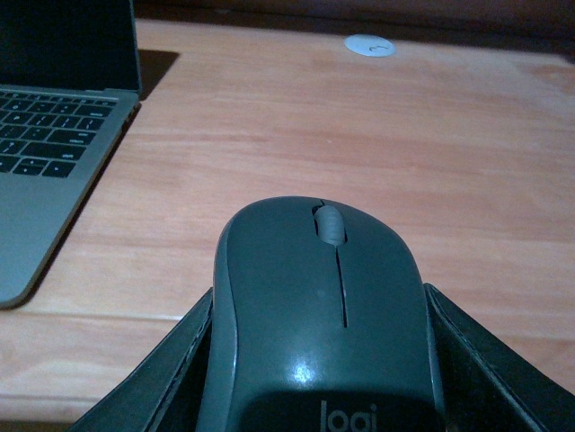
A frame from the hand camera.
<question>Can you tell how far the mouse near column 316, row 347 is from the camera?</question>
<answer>The mouse near column 316, row 347 sits about 7.1 cm away.</answer>
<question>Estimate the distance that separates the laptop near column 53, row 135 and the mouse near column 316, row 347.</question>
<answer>They're about 28.2 cm apart.</answer>
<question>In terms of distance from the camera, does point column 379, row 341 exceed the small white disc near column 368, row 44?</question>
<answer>No.</answer>
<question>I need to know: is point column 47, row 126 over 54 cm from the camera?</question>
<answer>No.</answer>
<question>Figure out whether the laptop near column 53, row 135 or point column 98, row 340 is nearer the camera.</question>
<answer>It looks like point column 98, row 340 is nearer.</answer>
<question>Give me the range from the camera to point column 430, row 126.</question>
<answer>Depth: 34.8 cm.</answer>
